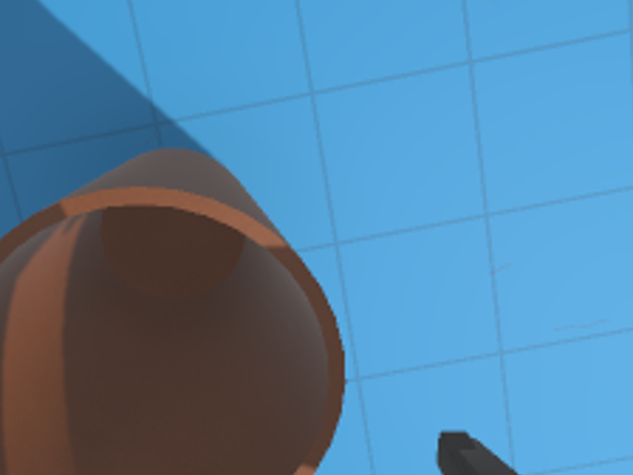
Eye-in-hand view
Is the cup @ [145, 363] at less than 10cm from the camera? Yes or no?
No
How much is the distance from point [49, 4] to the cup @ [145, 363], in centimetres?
Around 10.5cm
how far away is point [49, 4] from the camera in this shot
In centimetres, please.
Around 21.6cm
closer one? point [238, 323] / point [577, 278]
Point [238, 323]
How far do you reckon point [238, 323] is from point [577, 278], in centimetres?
Around 11.4cm
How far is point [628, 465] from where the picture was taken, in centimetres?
Around 28.1cm
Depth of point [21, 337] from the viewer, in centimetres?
Around 16.2cm
